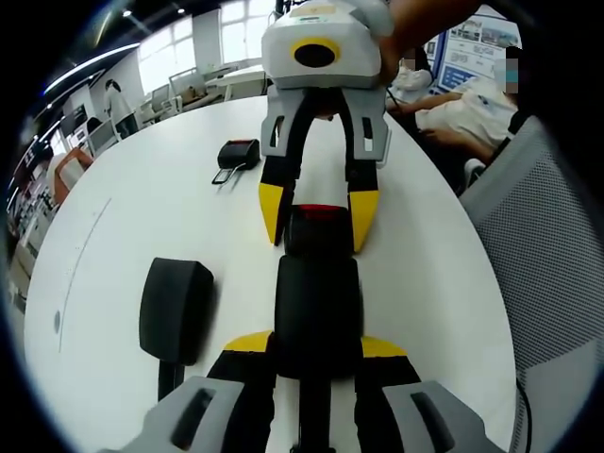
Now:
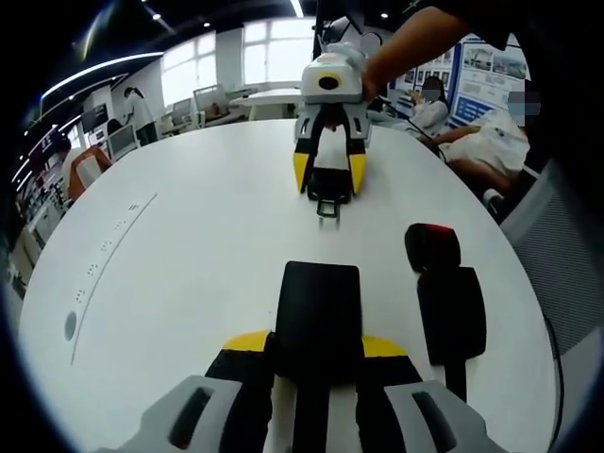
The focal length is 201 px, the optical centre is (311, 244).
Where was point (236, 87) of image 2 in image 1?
[215, 67]
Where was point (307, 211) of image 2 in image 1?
[209, 193]
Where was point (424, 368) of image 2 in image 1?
hidden
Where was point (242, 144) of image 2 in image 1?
[188, 131]
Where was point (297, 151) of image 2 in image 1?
moved
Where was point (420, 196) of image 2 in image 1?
hidden
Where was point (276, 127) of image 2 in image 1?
[228, 108]
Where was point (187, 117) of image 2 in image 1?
[166, 103]
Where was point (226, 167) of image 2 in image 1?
[165, 158]
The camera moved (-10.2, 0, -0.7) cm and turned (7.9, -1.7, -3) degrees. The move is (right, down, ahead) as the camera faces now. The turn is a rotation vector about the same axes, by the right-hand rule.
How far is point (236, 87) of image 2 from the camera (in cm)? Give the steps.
In image 1: (215, 67)
Lens distortion: too large to triangulate
Estimated depth ≈ 316.6 cm
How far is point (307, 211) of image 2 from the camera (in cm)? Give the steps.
In image 1: (209, 193)
Lens distortion: too large to triangulate
Estimated depth ≈ 21.8 cm
